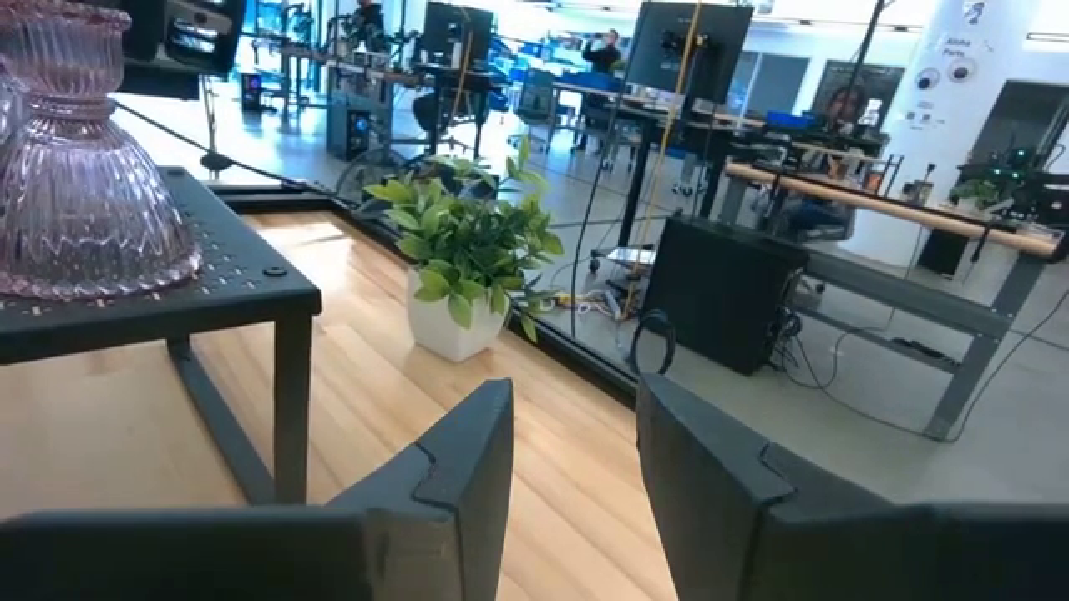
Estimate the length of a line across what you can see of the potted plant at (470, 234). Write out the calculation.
True span ≈ 14.8 cm
Edge pixels: (446, 157), (501, 328)
Span in pixels = sqrt((501 - 446)^2 + (328 - 157)^2) = 180 px
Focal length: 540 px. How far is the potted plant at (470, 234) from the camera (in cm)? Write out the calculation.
Distance = focal length * true span / span in pixels = 540 * 14.8 / 180 = 44.4 cm
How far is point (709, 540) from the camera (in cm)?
7.4
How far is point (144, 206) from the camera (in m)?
0.18
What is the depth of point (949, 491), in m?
1.91
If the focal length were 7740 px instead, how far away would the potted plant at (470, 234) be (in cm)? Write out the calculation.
Distance = focal length * true span / span in pixels = 7740 * 14.8 / 180 = 636.4 cm
